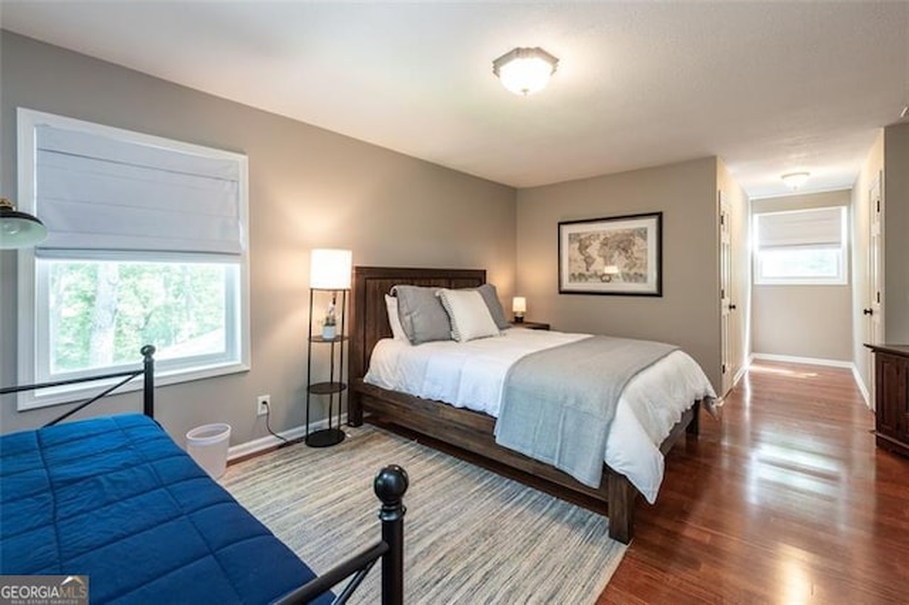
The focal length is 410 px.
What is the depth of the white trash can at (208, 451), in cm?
246.9
